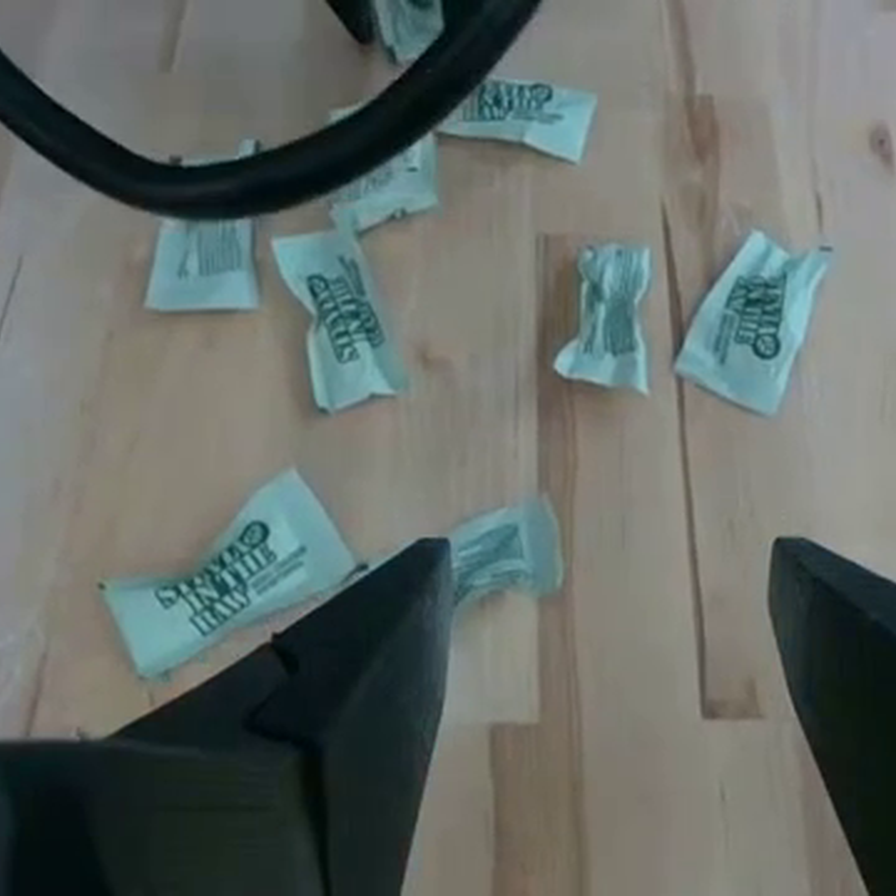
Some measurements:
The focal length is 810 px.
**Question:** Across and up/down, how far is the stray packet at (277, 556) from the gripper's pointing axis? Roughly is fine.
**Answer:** left 3 inches, down 2 inches

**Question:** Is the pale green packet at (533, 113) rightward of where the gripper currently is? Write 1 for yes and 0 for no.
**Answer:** 0

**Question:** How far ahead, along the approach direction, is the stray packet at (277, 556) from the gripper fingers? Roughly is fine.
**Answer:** approx. 4 inches

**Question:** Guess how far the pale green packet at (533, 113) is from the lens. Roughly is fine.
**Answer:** approx. 11 inches

